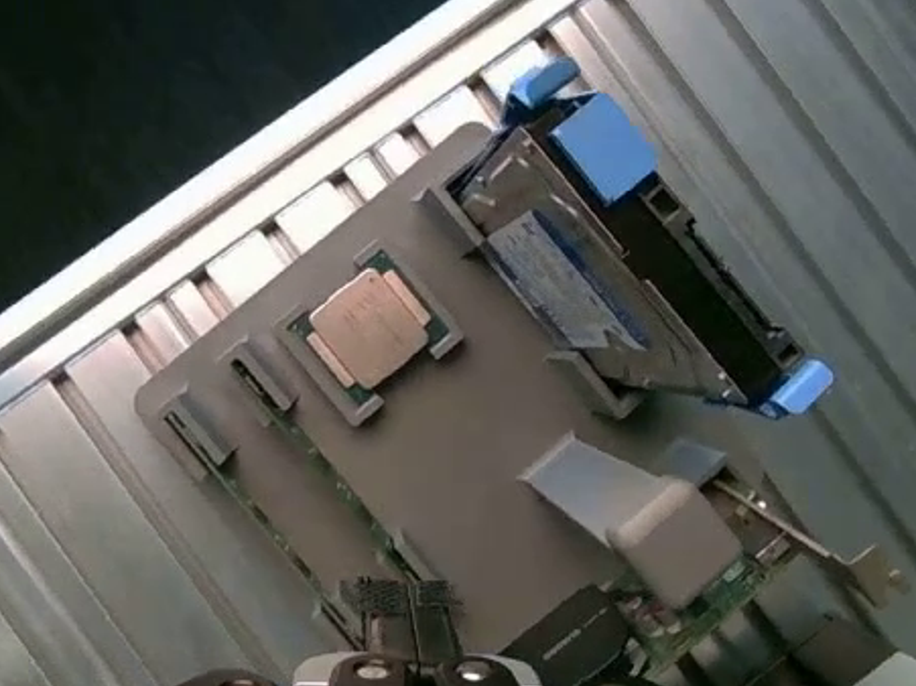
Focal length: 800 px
Query: The square silver processor socket seen at (372, 319) width, in centimetres? Roughly is fine.
Result: 5 cm
